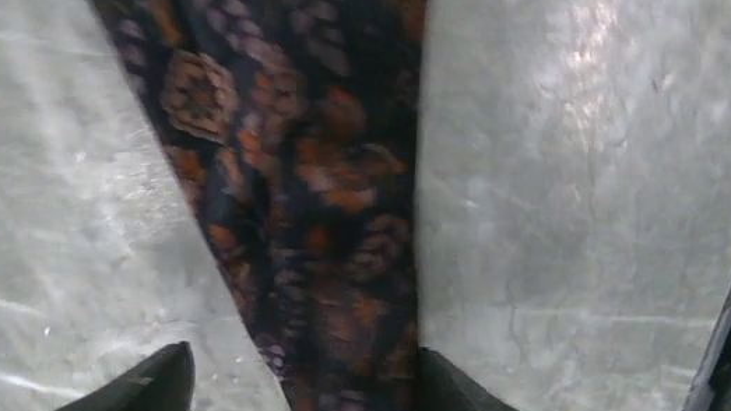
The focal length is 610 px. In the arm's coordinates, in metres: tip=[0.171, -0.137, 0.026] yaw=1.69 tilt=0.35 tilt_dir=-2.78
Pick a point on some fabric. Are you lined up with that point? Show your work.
Fabric: pixel (266, 38)
Going straight down, the gripper lands at: (305, 352)
Gap right in the image ~ -0.008 m
Gap up in the image ~ 0.073 m
Image right, in the arm's axes = (cos(yaw), sin(yaw)) = (cos(1.69), sin(1.69)) = (-0.119, 0.993)
Image up, in the arm's axes = (-sin(yaw), cos(yaw)) = (-0.993, -0.119)
Move = gap right * image right + gap up * image up = -0.008 * (-0.119, 0.993) + 0.073 * (-0.993, -0.119) = (-0.072, -0.017) m
Goal = tip + move = (0.171, -0.137) + (-0.072, -0.017) = (0.099, -0.154) m
Length of the move = sqrt((-0.072)**2 + (-0.017)**2) = 0.074 m
Lined up (within 0.02 m)? 0.074 >= 0.02, so no
